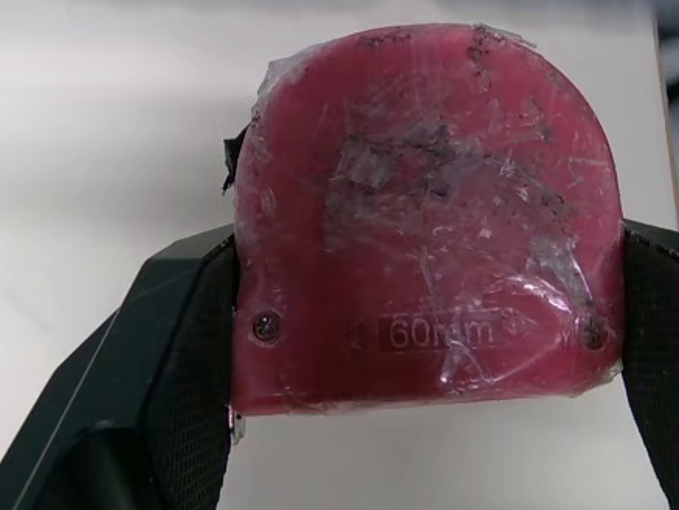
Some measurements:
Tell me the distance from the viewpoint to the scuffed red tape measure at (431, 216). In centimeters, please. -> 8.6 centimeters
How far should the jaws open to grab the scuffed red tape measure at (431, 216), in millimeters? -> 57 millimeters
